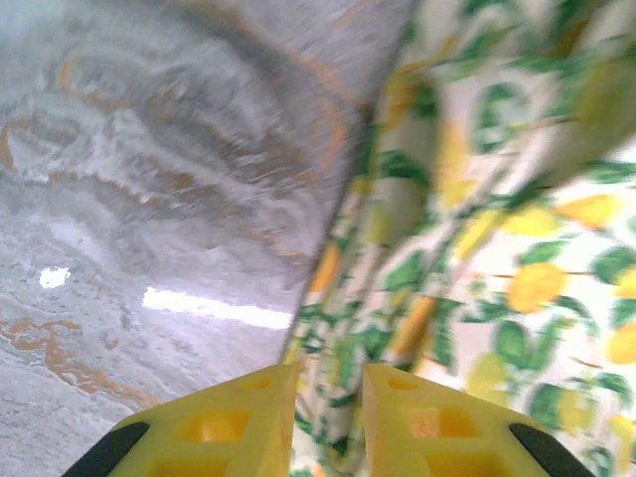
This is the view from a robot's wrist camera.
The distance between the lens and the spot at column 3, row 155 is 10 cm.
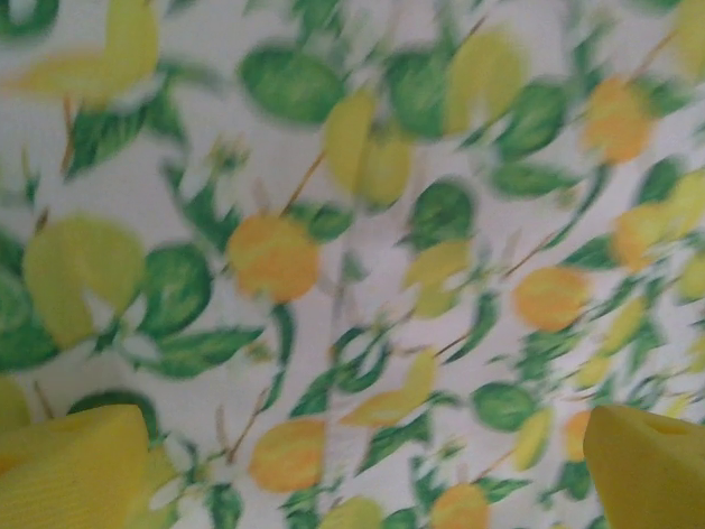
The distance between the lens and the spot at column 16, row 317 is 9 cm.
